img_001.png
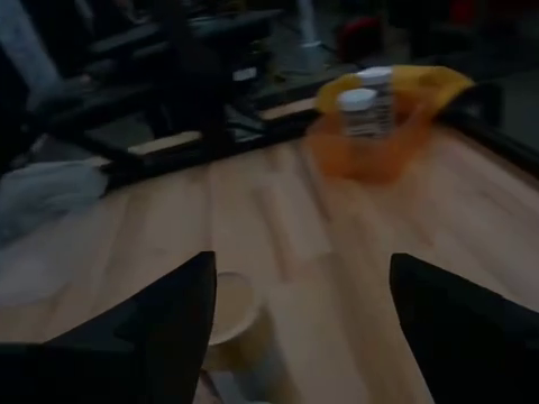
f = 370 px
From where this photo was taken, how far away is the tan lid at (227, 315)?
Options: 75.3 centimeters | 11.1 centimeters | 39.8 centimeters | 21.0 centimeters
21.0 centimeters

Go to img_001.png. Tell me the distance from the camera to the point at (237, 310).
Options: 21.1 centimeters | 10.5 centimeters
21.1 centimeters

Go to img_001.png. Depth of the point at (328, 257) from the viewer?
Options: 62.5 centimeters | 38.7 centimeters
38.7 centimeters

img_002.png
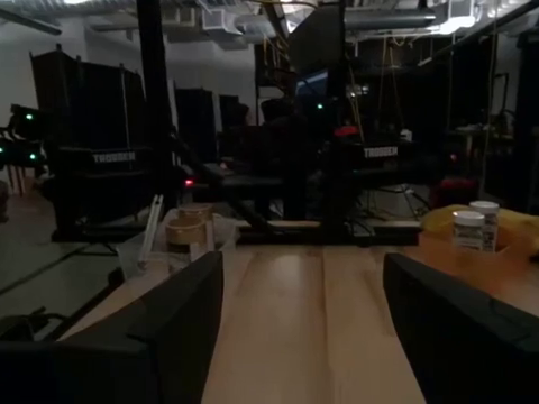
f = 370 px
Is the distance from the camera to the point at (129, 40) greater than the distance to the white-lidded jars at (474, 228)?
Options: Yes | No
Yes

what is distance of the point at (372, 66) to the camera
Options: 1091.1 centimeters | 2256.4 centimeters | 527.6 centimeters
527.6 centimeters

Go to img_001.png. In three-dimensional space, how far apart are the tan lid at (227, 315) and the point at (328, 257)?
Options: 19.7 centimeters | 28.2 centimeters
19.7 centimeters

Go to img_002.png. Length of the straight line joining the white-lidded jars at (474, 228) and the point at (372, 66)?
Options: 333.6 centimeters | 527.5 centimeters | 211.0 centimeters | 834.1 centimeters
527.5 centimeters

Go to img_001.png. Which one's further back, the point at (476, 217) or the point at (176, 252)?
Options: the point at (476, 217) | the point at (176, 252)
the point at (176, 252)

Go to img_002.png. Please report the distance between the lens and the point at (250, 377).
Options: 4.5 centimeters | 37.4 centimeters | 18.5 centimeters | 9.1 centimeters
37.4 centimeters

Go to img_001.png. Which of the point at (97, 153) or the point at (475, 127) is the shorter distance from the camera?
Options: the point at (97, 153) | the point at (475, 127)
the point at (475, 127)

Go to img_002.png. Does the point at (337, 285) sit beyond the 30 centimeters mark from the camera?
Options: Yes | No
Yes

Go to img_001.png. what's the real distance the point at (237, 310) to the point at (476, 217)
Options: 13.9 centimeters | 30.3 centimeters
30.3 centimeters

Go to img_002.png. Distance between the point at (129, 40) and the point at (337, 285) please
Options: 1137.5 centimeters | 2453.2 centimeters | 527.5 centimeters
527.5 centimeters

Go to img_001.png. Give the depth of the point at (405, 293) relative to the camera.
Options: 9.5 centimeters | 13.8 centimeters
9.5 centimeters

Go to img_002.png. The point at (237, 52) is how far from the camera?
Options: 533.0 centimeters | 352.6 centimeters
533.0 centimeters

